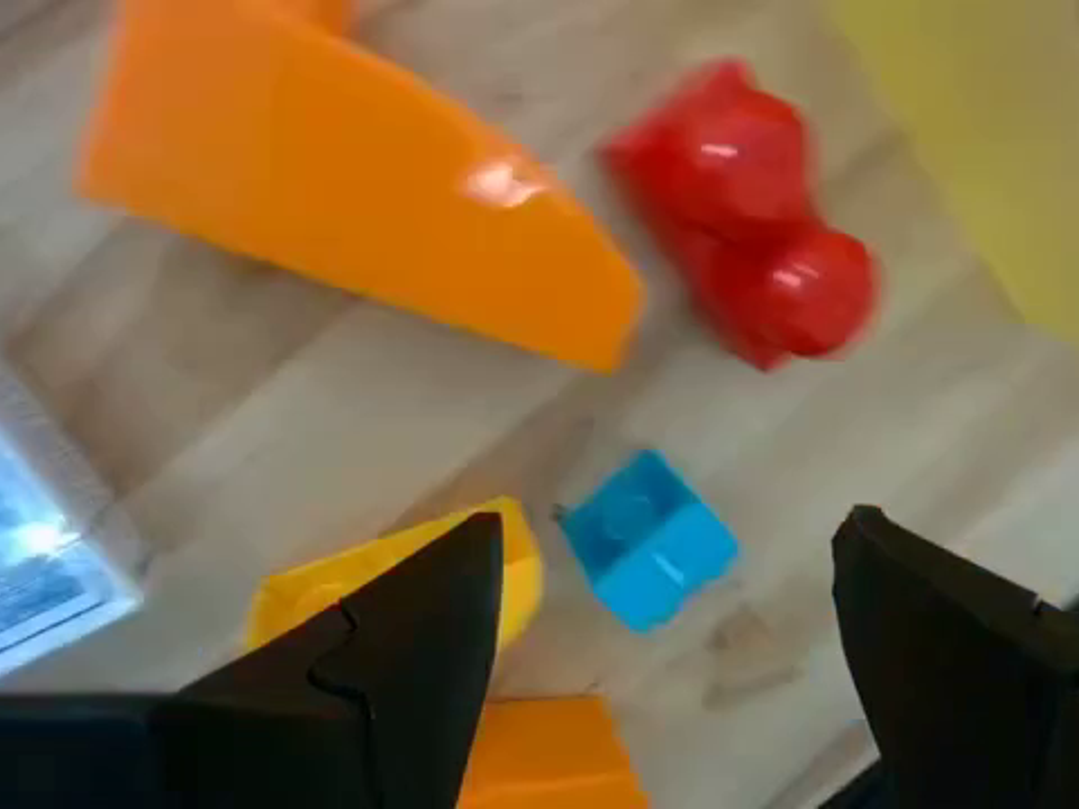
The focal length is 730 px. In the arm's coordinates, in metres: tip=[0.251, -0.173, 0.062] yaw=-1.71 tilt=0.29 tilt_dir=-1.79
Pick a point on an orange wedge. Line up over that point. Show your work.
Orange wedge: at (360, 183)
Going straight down, the gripper lands at: (553, 382)
Error right in the picture ≈ -0.038 m
Error up in the picture ≈ 0.049 m
Picture right, in the arm's axes = (cos(yaw), sin(yaw)) = (cos(-1.71), sin(-1.71)) = (-0.139, -0.990)
Picture up, in the arm's axes = (-sin(yaw), cos(yaw)) = (0.990, -0.139)
Move = error right * picture right + error up * picture up = -0.038 * (-0.139, -0.990) + 0.049 * (0.990, -0.139) = (0.054, 0.031) m
New position = tip + move = (0.251, -0.173) + (0.054, 0.031) = (0.305, -0.142) m
Length of the move = sqrt(0.054^2 + 0.031^2) = 0.062 m
Already lined up (within 0.02 m)? 0.062 >= 0.02, so no
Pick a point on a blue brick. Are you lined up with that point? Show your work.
Blue brick: at (646, 535)
Going straight down, the gripper lands at: (553, 382)
Error right in the picture ≈ 0.014 m
Error up in the picture ≈ -0.028 m
Picture right, in the arm's axes = (cos(yaw), sin(yaw)) = (cos(-1.71), sin(-1.71)) = (-0.139, -0.990)
Picture up, in the arm's axes = (-sin(yaw), cos(yaw)) = (0.990, -0.139)
Move = error right * picture right + error up * picture up = 0.014 * (-0.139, -0.990) + (-0.028) * (0.990, -0.139) = (-0.030, -0.010) m
New position = tip + move = (0.251, -0.173) + (-0.030, -0.010) = (0.221, -0.183) m
Length of the move = sqrt((-0.030)^2 + (-0.010)^2) = 0.032 m
Lined up (within 0.02 m)? 0.032 >= 0.02, so no
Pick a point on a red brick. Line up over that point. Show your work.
Red brick: at (740, 214)
Going straight down, the gripper lands at: (553, 382)
Error right in the picture ≈ 0.029 m
Error up in the picture ≈ 0.042 m
Picture right, in the arm's axes = (cos(yaw), sin(yaw)) = (cos(-1.71), sin(-1.71)) = (-0.139, -0.990)
Picture up, in the arm's axes = (-sin(yaw), cos(yaw)) = (0.990, -0.139)
Move = error right * picture right + error up * picture up = 0.029 * (-0.139, -0.990) + 0.042 * (0.990, -0.139) = (0.038, -0.035) m
New position = tip + move = (0.251, -0.173) + (0.038, -0.035) = (0.289, -0.208) m
Length of the move = sqrt(0.038^2 + (-0.035)^2) = 0.052 m
Already lined up (within 0.02 m)? 0.052 >= 0.02, so no
